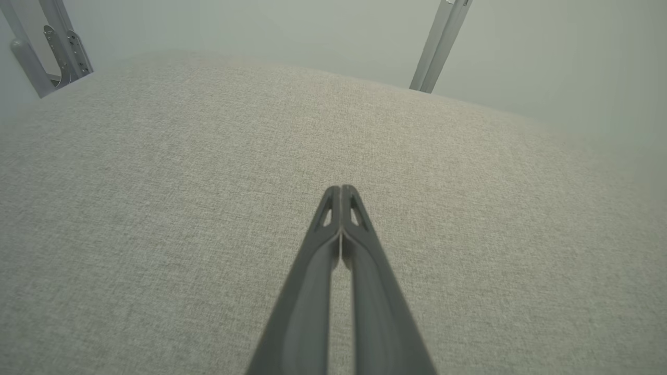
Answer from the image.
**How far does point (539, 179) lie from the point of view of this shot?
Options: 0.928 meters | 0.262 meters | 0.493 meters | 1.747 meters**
0.262 meters

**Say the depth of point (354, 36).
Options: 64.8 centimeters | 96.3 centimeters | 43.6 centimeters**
64.8 centimeters

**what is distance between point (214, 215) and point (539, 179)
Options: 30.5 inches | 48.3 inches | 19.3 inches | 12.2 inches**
12.2 inches

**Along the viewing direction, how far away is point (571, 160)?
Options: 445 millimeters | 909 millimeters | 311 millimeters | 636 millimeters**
311 millimeters

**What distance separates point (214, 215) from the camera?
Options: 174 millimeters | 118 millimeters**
174 millimeters

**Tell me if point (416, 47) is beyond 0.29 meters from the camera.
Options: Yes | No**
Yes

